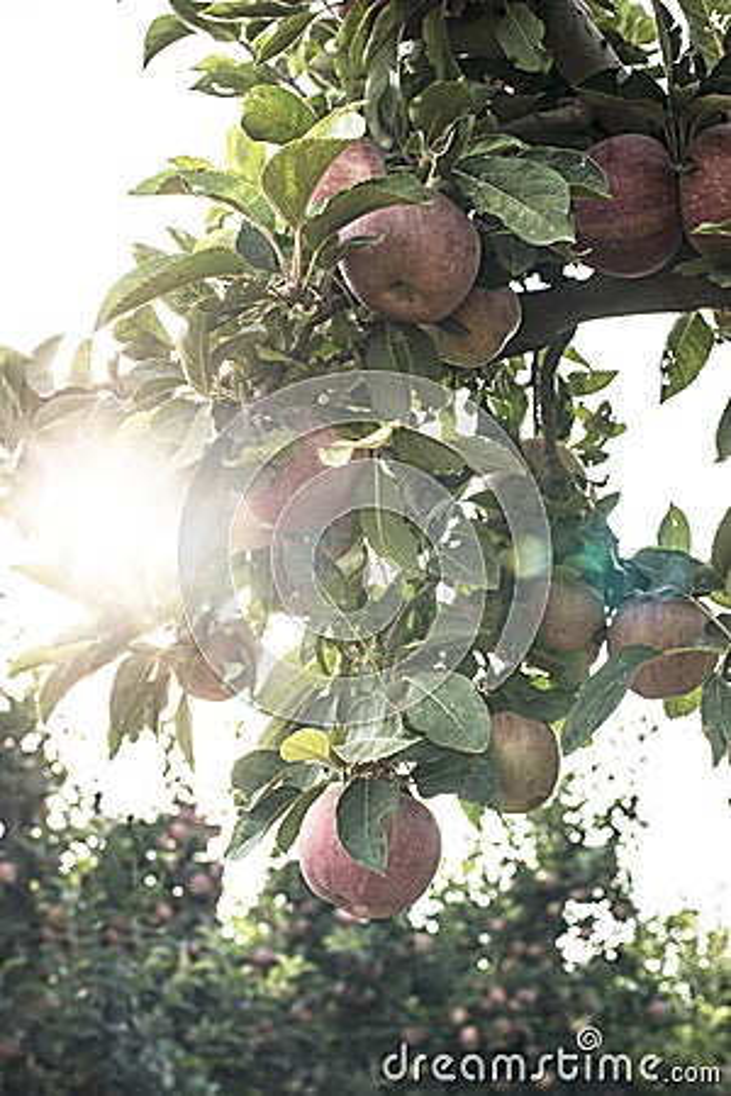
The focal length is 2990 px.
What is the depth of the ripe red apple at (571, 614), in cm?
176.8
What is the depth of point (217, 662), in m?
1.75
